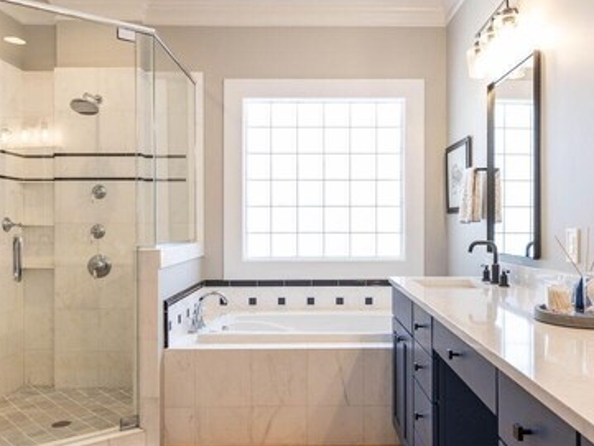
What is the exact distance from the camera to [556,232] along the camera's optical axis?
1963 mm

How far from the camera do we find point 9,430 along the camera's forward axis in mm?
2504

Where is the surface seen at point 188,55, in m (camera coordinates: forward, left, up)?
(3.65, 0.73, 1.15)

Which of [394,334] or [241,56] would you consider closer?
[394,334]

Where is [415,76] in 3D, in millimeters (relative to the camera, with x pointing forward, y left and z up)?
(3584, -825, 1012)

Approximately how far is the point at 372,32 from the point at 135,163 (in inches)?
71.2

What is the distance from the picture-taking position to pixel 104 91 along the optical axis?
125 inches

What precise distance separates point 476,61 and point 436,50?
40.0 inches

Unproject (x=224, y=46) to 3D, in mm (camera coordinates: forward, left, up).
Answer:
(3634, 485, 1204)

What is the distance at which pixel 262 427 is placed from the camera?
2732 mm

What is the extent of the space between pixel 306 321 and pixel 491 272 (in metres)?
1.39

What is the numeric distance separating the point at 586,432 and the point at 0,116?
3.15 m

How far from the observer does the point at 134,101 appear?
3127 mm

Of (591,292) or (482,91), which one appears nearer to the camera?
(591,292)

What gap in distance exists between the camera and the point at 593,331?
4.45 ft

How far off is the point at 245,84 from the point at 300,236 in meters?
1.11

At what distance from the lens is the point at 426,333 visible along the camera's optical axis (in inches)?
76.8

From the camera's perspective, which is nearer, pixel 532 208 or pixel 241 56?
pixel 532 208

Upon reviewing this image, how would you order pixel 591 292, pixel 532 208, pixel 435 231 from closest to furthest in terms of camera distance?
pixel 591 292 → pixel 532 208 → pixel 435 231

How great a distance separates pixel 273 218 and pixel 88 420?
1689mm

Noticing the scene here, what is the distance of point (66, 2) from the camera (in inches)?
140

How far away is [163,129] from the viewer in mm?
3291

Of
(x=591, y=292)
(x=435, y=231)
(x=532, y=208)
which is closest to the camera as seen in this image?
(x=591, y=292)
